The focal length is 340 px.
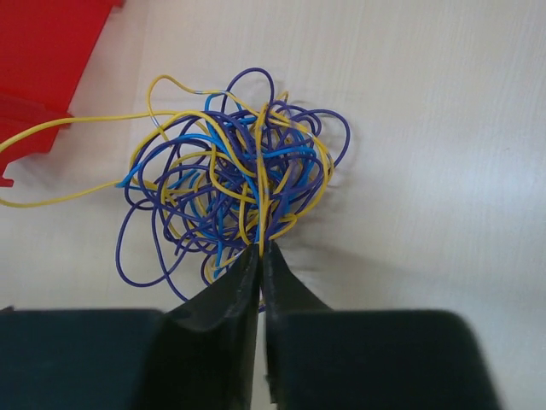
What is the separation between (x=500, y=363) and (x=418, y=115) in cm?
12.9

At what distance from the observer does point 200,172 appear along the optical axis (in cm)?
19.4

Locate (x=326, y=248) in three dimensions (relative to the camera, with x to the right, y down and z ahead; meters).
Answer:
(0.029, 0.023, 0.188)

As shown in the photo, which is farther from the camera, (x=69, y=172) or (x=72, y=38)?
(x=69, y=172)

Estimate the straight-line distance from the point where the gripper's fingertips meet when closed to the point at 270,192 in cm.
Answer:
2.9

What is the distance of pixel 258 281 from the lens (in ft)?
0.363

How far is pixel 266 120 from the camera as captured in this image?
163mm

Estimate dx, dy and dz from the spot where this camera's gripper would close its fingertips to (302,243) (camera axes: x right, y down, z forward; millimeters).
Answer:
(21, 1, 43)

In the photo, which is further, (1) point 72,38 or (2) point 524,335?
(1) point 72,38

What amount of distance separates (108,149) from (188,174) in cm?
7.7

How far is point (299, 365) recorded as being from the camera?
3.1 cm

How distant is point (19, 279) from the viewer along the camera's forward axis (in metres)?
0.265

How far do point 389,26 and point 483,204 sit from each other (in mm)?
103

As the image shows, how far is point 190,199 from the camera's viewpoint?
0.176 meters

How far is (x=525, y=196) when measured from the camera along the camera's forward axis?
0.517 feet

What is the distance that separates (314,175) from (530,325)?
4.95 inches

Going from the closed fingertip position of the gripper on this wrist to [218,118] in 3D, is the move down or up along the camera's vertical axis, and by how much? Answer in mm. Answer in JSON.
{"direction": "up", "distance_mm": 60}

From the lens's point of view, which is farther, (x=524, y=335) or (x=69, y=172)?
(x=69, y=172)

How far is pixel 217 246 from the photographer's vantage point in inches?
7.56

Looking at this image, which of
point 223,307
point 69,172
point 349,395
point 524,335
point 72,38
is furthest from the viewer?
point 69,172

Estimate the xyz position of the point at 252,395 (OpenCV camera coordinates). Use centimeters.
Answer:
(-0.7, 5.7, 10.1)

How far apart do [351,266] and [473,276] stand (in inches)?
2.35

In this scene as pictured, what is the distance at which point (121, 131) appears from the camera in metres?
0.230

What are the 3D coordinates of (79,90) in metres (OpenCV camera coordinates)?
(-0.140, -0.084, 0.240)

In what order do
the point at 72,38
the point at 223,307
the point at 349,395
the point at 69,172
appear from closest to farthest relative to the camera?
1. the point at 349,395
2. the point at 223,307
3. the point at 72,38
4. the point at 69,172

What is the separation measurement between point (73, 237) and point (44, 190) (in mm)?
45

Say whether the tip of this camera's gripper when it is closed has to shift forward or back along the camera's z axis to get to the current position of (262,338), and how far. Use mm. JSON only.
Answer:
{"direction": "back", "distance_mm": 106}
